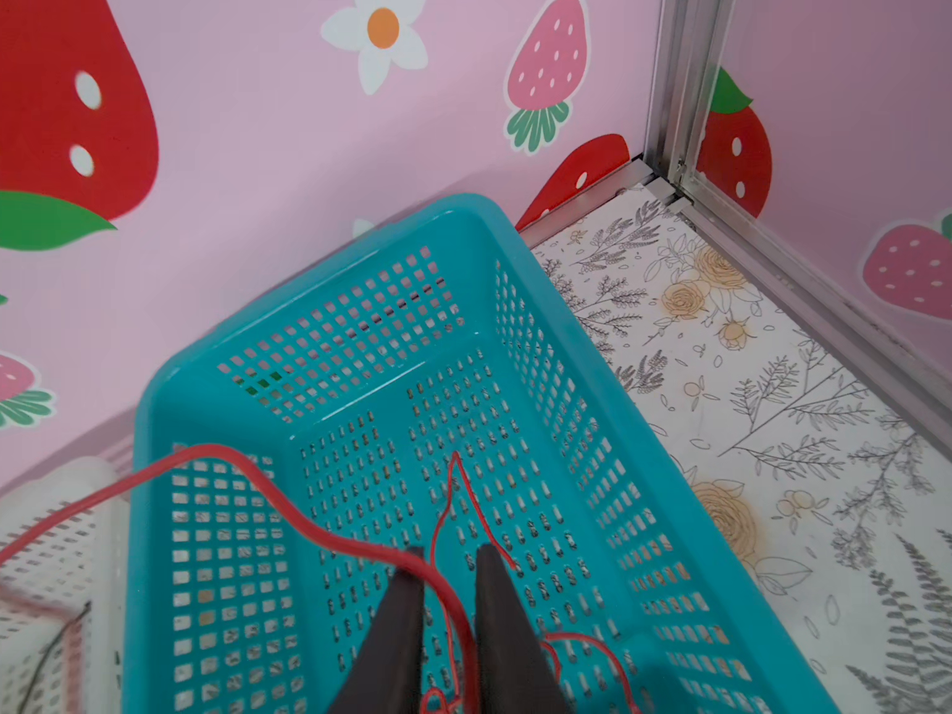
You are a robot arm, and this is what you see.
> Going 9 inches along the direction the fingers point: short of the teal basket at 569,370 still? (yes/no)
No
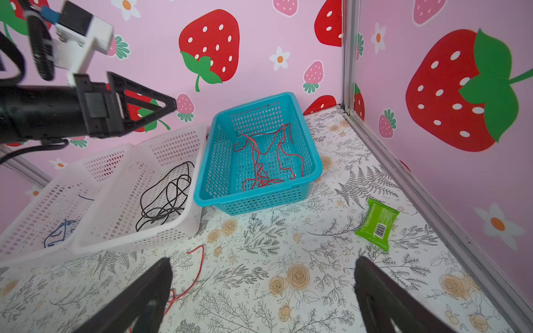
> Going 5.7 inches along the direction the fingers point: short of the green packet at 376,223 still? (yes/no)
Yes
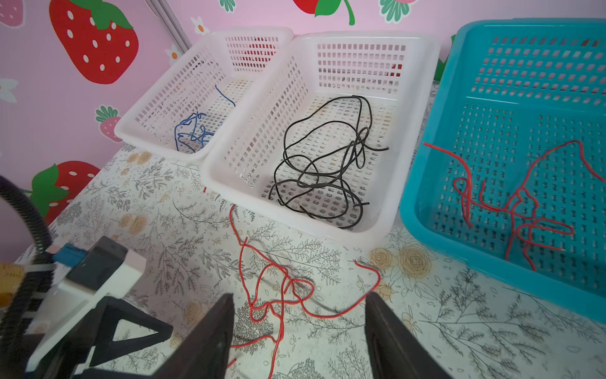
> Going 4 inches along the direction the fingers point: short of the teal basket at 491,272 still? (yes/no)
No
